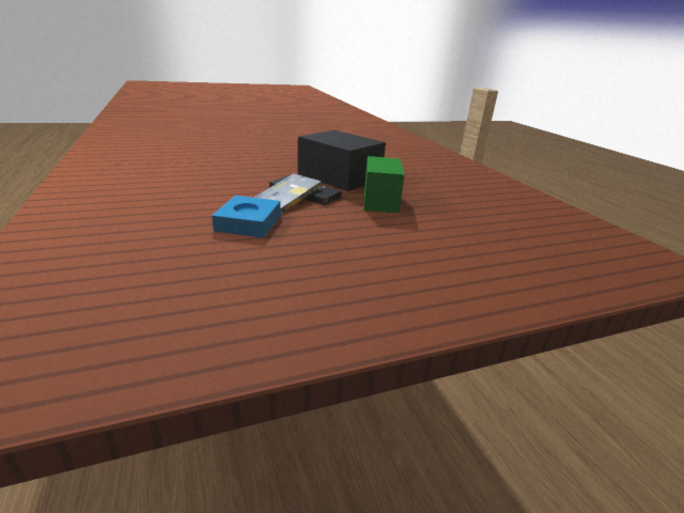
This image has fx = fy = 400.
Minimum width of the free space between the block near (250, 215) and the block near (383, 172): 0.112 m
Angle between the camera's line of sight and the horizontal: 29 degrees
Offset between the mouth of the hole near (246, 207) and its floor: 0.006 m
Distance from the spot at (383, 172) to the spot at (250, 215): 0.179 m
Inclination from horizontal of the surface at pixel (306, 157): 90 degrees
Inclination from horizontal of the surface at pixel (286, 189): 10 degrees
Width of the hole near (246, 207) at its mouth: 0.030 m
